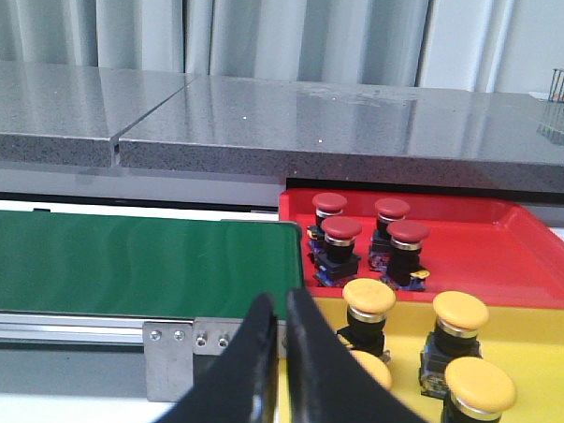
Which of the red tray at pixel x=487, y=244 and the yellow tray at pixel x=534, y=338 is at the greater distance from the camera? the red tray
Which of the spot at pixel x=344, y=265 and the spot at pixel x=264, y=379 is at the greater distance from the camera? the spot at pixel x=344, y=265
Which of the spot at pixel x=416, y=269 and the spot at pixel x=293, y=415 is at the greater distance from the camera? the spot at pixel x=416, y=269
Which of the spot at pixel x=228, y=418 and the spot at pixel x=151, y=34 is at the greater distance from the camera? the spot at pixel x=151, y=34
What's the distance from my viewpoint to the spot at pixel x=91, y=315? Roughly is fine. 307 mm
